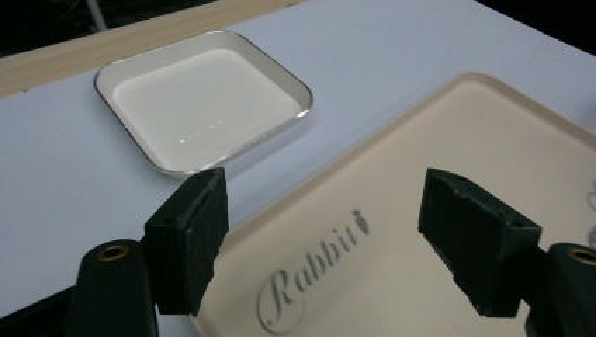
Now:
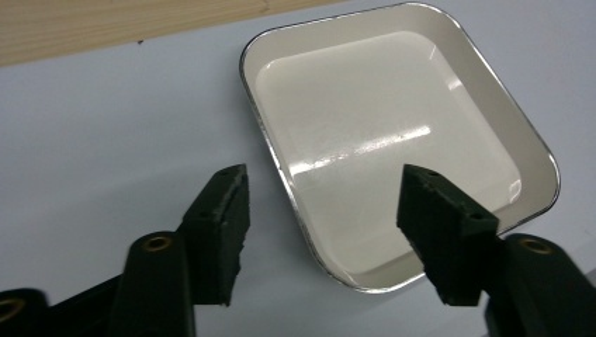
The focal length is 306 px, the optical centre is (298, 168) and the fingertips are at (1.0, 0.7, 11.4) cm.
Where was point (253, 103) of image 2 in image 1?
[110, 107]
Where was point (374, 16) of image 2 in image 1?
[186, 43]
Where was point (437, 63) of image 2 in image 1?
[242, 62]
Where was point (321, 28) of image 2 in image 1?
[151, 56]
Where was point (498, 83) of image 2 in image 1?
[275, 62]
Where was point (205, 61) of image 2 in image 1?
[74, 91]
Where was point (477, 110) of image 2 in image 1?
[271, 81]
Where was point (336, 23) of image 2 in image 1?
[162, 51]
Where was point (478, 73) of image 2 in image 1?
[264, 60]
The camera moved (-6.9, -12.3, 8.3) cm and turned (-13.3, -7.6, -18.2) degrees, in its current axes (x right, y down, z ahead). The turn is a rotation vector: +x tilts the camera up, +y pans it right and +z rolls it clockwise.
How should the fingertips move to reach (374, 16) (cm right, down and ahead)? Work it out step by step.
Same point in image 1: (186, 43)
Lens distortion: small
Corrected for the turn = (186, 43) rotated by (13.3, 7.6, 18.2) degrees = (278, -71)
Disparity in x = 278 - 374 = -96 px
Pixels from centre = 278 - 298 = -20 px
Depth = (focal length × move right - pixels from centre × move ahead) / disparity = (306 × (-6.9) - (-20) × 8.3) / (-96) = (-2111.4 - (-166)) / (-96) = -1945.4 / (-96) = 20.3 cm
Right of the camera ≈ 5.1 cm
Down from the camera ≈ -10.3 cm
From the fingertips = (right, down, depth) - fingertips = (5.1, -10.3, 20.3) - (1.0, 0.7, 11.4) = (4.1, -11.0, 8.9) cm
Between the fingers? no
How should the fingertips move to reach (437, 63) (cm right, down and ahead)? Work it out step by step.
Same point in image 1: (242, 62)
Lens distortion: small
Corrected for the turn = (242, 62) rotated by (13.3, 7.6, 18.2) degrees = (330, -31)
Disparity in x = 330 - 437 = -107 px
Pixels from centre = 330 - 298 = 32 px
Depth = (focal length × move right - pixels from centre × move ahead) / disparity = (306 × (-6.9) - 32 × 8.3) / (-107) = (-2111.4 - 265.6) / (-107) = -2377 / (-107) = 22.2 cm
Right of the camera = (x - centre x) × depth / focal length = (437 - 298) × 22.2 / 306 = 10.1 cm
Down from the camera = (y - centre y) × depth / focal length = (63 - 168) × 22.2 / 306 = -7.6 cm
From the fingertips = (right, down, depth) - fingertips = (10.1, -7.6, 22.2) - (1.0, 0.7, 11.4) = (9.1, -8.3, 10.8) cm
Between the fingers? no
